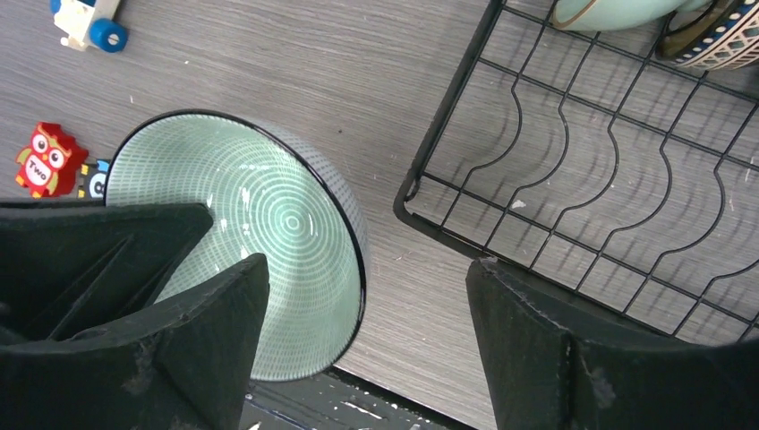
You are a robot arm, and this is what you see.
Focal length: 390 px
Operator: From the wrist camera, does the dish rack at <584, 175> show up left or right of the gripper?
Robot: Right
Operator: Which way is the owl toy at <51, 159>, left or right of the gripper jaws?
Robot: Left
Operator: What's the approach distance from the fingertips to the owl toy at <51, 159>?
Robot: 8.0 inches
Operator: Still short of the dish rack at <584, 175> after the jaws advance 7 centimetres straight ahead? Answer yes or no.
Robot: Yes
